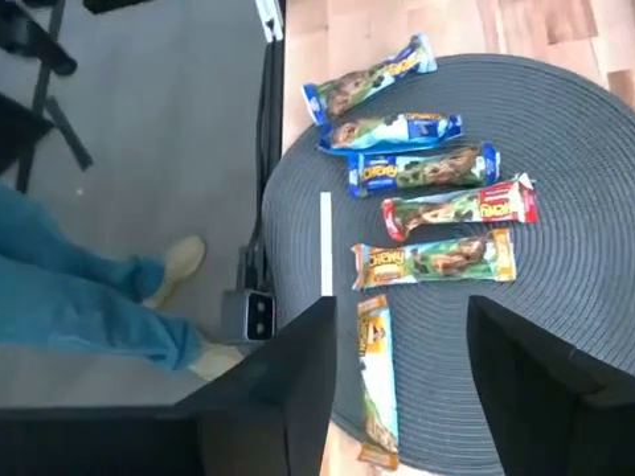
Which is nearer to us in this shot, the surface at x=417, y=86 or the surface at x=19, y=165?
The surface at x=417, y=86.
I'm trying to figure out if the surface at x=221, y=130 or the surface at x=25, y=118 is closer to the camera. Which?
The surface at x=221, y=130.
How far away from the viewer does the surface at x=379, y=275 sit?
0.36m.
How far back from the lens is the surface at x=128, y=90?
1.75m.
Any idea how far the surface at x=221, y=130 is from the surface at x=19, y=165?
0.90m.
